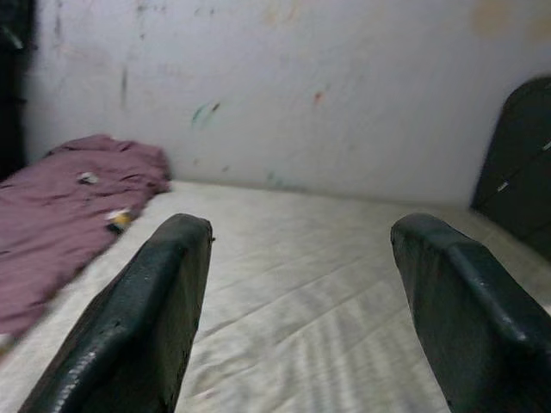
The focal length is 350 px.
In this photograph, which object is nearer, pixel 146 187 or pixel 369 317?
pixel 369 317

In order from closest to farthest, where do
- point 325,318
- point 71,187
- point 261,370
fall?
point 261,370
point 325,318
point 71,187

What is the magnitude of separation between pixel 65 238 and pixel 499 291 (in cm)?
94.9

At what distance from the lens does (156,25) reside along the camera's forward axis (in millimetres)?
1192

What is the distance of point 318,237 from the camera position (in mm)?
1030

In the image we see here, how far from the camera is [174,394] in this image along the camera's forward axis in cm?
7.2

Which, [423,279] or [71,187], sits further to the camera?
[71,187]

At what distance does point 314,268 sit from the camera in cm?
87.2

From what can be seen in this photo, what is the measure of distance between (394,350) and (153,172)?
3.086 feet

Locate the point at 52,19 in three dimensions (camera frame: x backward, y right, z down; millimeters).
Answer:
(-1179, -752, -617)

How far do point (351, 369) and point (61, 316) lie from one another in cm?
52.5

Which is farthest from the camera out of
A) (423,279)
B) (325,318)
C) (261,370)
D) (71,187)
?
(71,187)

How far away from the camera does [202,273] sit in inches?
3.77

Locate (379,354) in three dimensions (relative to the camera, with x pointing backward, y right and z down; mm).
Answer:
(-625, 185, 272)

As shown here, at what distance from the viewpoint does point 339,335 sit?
66.1 cm

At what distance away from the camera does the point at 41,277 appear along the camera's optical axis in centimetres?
68.6

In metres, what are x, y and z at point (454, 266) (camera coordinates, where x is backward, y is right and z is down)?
(-0.071, 0.036, 0.013)

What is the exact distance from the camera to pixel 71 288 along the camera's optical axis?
0.71 meters

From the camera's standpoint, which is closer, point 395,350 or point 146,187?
point 395,350

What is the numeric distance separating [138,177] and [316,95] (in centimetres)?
69.1

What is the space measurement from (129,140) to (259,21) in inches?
25.21

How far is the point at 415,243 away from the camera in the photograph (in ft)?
0.29

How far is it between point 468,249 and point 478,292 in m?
0.01
